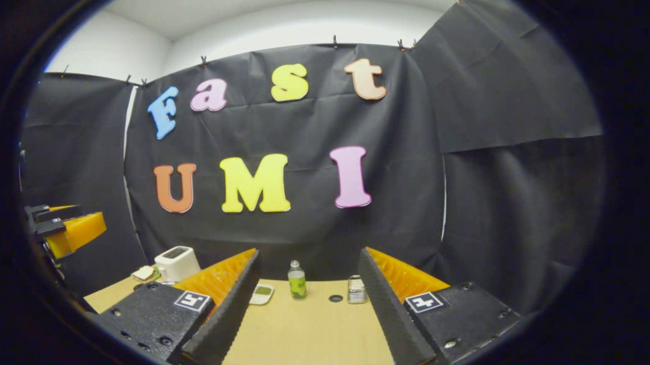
point (386, 196) camera depth:
905 mm
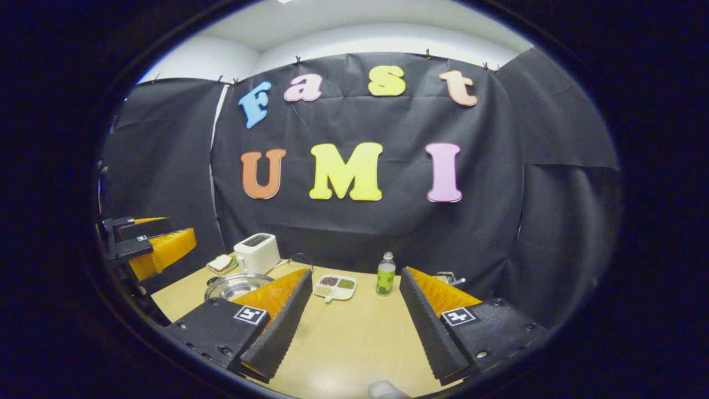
point (441, 102) camera depth:
692 mm
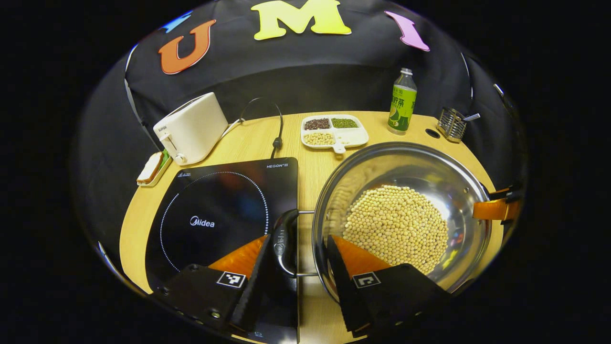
point (321, 271) camera depth:
94 mm
